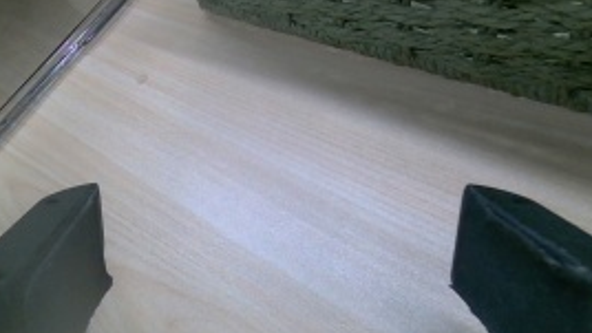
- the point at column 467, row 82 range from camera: 176 millimeters.
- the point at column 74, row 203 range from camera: 85 millimeters.
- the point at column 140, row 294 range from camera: 168 millimeters.
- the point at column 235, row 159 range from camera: 187 millimeters.
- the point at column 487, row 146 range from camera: 162 millimeters.
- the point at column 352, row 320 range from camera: 144 millimeters.
